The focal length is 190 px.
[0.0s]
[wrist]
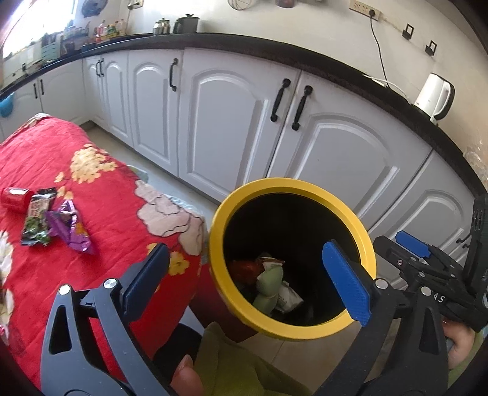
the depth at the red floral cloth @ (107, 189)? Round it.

17 cm

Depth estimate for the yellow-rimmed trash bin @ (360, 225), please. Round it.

29 cm

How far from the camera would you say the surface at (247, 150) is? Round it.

59 cm

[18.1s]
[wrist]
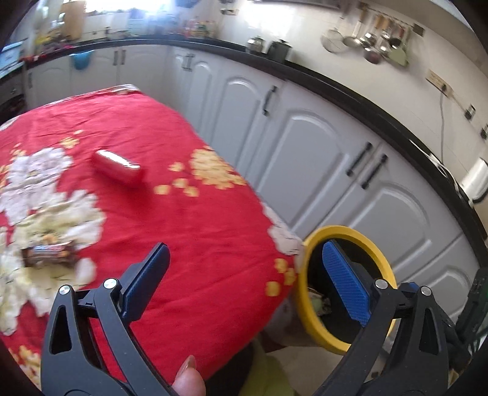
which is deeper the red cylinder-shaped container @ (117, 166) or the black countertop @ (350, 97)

the black countertop

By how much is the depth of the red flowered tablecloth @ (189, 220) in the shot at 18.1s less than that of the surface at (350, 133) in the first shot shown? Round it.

18 cm

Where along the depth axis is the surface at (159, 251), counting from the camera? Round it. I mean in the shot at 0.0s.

10 cm

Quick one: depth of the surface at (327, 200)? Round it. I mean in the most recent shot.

61 cm

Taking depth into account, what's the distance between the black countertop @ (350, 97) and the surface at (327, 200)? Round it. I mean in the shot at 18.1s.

35 cm

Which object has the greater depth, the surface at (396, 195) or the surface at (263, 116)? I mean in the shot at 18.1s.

the surface at (263, 116)

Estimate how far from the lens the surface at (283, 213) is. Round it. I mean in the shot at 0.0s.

37 cm

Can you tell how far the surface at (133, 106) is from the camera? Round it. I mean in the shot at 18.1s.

36 cm

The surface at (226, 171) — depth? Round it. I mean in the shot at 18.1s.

28 cm

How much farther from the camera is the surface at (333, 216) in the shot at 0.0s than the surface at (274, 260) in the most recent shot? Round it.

12 cm

